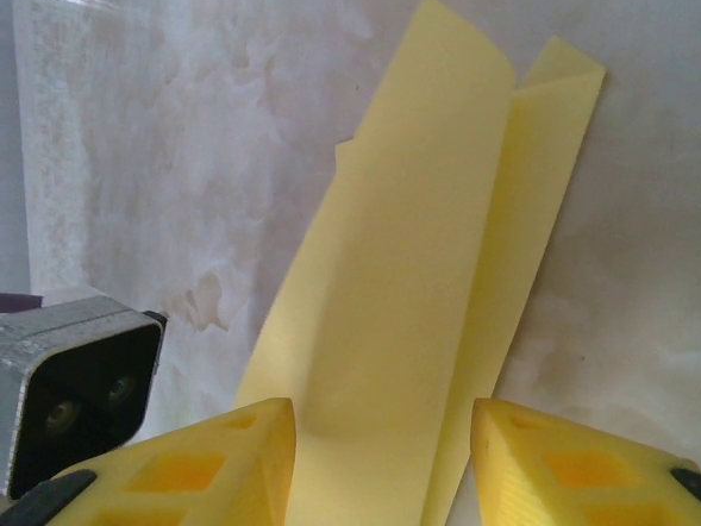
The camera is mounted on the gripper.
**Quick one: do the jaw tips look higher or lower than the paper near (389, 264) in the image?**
In the image, the jaw tips appear lower than the paper near (389, 264).

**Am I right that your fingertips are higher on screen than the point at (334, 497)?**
Yes.

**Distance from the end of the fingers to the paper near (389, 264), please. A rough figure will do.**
It measures 0.03 metres.

